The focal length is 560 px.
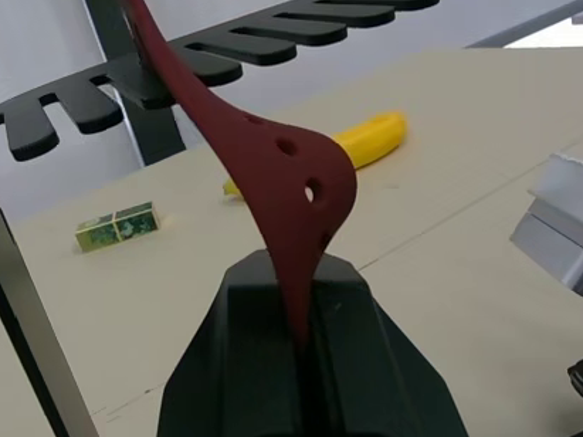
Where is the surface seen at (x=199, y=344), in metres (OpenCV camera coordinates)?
(-0.012, 0.016, 0.069)

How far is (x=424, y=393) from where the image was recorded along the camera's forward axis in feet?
0.218

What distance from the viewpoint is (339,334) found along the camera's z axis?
68 mm

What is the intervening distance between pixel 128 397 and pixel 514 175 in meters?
0.330

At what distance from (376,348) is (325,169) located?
0.025m

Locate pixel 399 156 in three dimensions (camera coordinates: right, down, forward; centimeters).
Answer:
(10.1, -5.9, 54.7)

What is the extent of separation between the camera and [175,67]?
0.077 m

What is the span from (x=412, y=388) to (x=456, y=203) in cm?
38.1

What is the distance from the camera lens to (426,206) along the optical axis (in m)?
0.437

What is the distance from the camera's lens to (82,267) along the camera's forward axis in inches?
19.39

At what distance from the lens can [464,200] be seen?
43.0 cm

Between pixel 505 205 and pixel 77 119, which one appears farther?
pixel 505 205

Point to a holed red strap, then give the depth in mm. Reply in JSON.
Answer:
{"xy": [271, 162], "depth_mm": 75}

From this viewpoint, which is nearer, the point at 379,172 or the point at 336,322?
the point at 336,322

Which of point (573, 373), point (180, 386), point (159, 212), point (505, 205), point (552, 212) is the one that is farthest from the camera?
point (159, 212)

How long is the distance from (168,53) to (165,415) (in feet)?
0.158

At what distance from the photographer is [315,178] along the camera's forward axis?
77 millimetres

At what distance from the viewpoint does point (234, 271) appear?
0.261 feet
